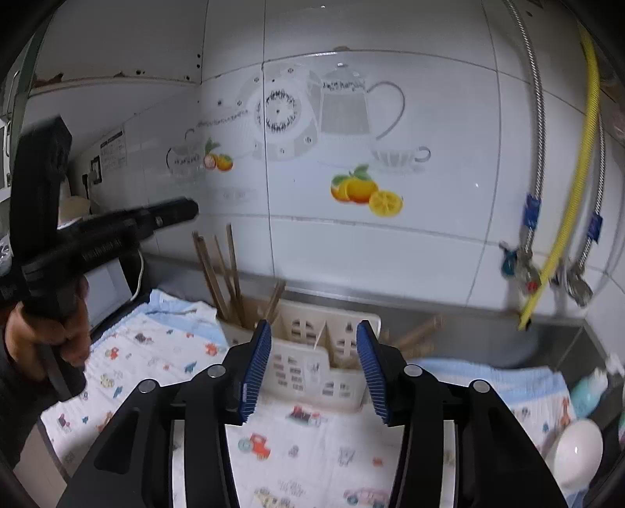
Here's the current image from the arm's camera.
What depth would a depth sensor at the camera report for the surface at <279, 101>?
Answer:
It's roughly 279 mm from the lens.
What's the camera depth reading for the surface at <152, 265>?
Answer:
Close to 499 mm.
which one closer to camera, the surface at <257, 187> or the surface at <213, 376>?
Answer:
It's the surface at <213, 376>.
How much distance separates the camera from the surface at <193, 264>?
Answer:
The surface at <193, 264> sits about 464 mm away.
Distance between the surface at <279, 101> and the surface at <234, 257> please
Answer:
Just about 230 mm.
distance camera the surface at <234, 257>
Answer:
Roughly 308 mm.
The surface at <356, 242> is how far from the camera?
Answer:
Estimated at 344 mm.
